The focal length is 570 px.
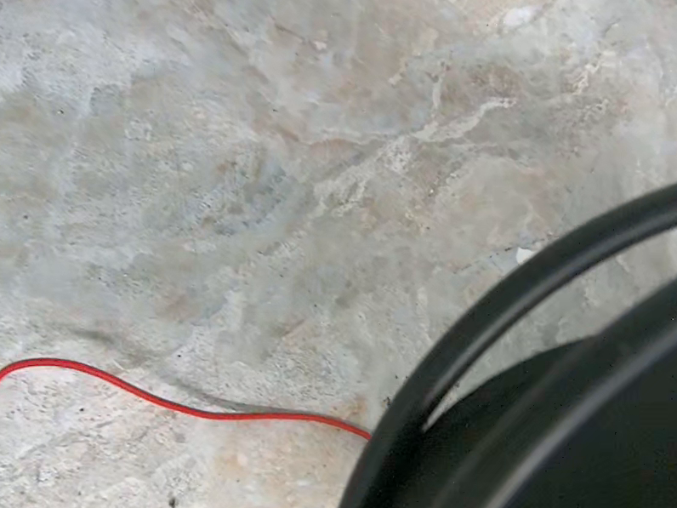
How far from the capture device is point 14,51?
1.045 feet

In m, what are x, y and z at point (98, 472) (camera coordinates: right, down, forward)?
(-0.118, 0.101, 0.267)

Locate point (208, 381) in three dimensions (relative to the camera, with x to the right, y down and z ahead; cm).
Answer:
(-7.0, 6.6, 29.9)

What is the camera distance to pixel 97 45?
0.336 metres

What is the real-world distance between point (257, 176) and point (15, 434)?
0.595 ft

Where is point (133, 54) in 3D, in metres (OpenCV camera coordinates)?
(-0.118, -0.104, 0.343)

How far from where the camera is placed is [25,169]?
0.301 metres

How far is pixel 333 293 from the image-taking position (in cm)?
34.1

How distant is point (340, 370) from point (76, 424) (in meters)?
0.142

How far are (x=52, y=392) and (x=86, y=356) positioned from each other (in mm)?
22

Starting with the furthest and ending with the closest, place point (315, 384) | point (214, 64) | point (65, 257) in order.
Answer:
point (214, 64)
point (315, 384)
point (65, 257)

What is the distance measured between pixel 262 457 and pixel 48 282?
0.138 meters

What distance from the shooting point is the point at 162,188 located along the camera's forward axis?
32.4 cm

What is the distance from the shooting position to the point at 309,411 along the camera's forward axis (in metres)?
0.313

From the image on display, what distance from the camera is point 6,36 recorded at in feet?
1.049

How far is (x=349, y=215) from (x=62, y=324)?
0.569ft

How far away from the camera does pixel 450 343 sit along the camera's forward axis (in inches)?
3.41

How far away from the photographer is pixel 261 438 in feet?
0.983

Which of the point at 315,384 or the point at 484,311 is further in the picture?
the point at 315,384

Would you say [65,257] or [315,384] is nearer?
[65,257]

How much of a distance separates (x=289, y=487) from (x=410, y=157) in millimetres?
212

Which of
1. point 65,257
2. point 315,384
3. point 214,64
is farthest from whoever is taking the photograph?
point 214,64

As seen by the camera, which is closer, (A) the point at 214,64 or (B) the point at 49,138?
(B) the point at 49,138
